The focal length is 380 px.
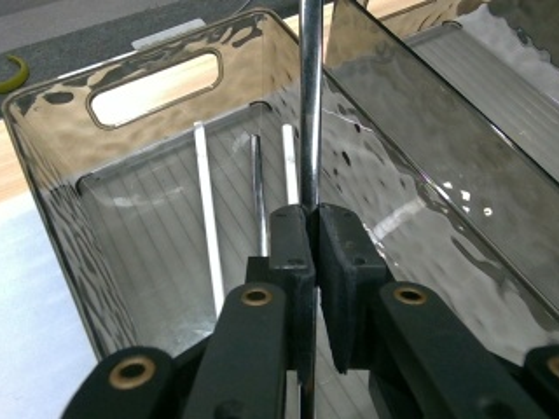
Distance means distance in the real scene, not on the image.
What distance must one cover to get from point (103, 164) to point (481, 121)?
0.754 feet

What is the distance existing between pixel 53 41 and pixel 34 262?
53.95 inches

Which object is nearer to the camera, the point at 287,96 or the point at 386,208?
the point at 386,208

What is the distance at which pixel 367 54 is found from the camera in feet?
0.806

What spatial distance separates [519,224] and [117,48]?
138.5 cm

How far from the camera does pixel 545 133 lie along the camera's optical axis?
28.6 centimetres

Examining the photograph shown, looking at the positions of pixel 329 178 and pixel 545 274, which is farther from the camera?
pixel 329 178

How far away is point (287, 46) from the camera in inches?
8.93

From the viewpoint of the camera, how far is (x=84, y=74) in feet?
0.654

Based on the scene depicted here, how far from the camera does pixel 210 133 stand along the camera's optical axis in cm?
27.2

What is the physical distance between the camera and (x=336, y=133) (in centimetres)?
22.2

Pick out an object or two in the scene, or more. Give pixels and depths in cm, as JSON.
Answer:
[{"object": "rod", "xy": [310, 105], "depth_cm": 8.9}]

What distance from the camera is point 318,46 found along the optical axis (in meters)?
0.088

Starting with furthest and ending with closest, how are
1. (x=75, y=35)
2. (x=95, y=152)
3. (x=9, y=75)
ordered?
(x=75, y=35) > (x=9, y=75) > (x=95, y=152)

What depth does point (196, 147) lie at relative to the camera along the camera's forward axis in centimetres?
25.8

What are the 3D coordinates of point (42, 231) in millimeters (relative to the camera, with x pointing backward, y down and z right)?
(-233, 14, -147)

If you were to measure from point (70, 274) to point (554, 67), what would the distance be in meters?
0.355

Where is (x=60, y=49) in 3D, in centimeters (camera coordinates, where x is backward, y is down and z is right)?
(-126.2, -53.6, -73.6)
